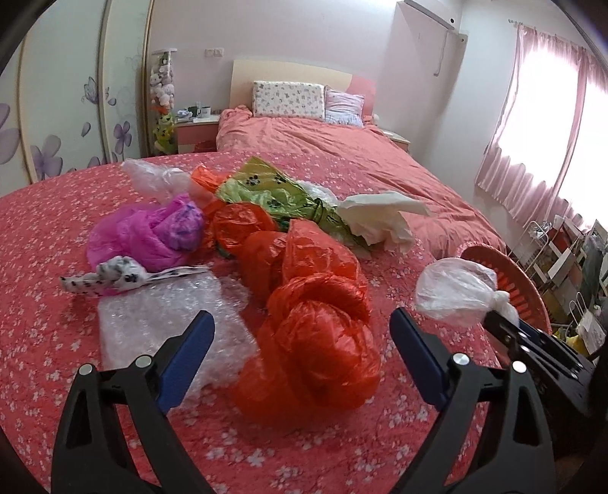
Depth-wise, point <389, 170> exceeds point <355, 253> by one hundred five centimetres.
Seen from the camera, point <321, 449> lies at a depth of twelve centimetres.
Relative to the camera, point <428, 133> sits at a depth of two hundred sixty-seven centimetres.
Comparing how far point <395, 252> and point <362, 96> are from the camera, the farther is point <362, 96>.
The distance from the camera to point <466, 248> comes out to thirty-five centimetres.
The vector from point <428, 133> to point <389, 170> has a length of two hundred sixteen centimetres.
The distance of point <355, 253> from point <466, 248> is about twenty-five centimetres.
